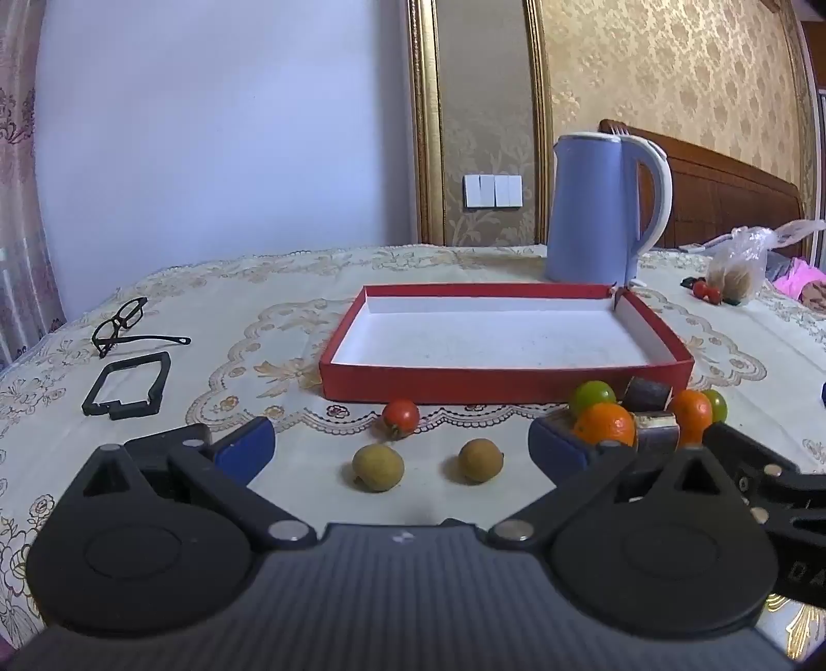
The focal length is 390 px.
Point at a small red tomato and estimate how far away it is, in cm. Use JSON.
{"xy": [400, 415], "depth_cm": 25.3}
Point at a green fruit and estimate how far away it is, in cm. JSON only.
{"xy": [594, 392], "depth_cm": 23.6}
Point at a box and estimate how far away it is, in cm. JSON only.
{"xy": [423, 343], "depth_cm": 38.6}
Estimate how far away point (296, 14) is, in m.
0.791
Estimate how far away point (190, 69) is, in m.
0.794
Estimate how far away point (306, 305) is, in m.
0.503
